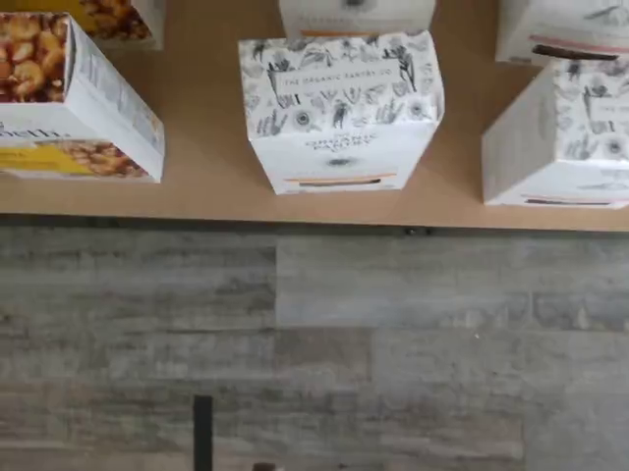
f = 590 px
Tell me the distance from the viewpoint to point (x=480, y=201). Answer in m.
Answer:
0.546 metres.
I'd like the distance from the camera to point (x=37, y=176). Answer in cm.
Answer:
Around 54.0 centimetres.
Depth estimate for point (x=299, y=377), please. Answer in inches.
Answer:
Maybe 23.6 inches.
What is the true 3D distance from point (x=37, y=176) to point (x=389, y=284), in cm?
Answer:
They're about 35.0 centimetres apart.
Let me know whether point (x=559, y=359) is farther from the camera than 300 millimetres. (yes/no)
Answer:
yes
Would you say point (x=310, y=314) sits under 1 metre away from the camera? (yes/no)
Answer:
yes
